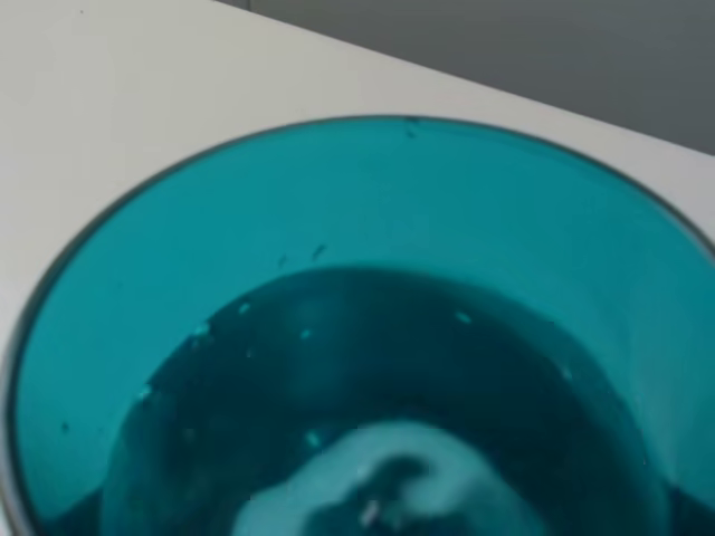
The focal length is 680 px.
The distance from the camera to pixel (171, 80) is 0.286 m.
Between pixel (91, 158) and pixel (126, 95), the distance is 0.040 m.
Of pixel (191, 94) and pixel (638, 175), the lower depth value goes to pixel (638, 175).
The 3D distance between pixel (191, 94) and pixel (92, 180) comes to 0.059 m.
The scene depth at pixel (91, 158) is 0.255 m.
In the real scene, pixel (171, 80) and pixel (638, 175) are separated by 0.187 m, point to point.
Along the camera's viewing axis, pixel (69, 146) is 0.260 m out.
Seen from the camera, pixel (92, 180) lies at a depth of 0.246 m.
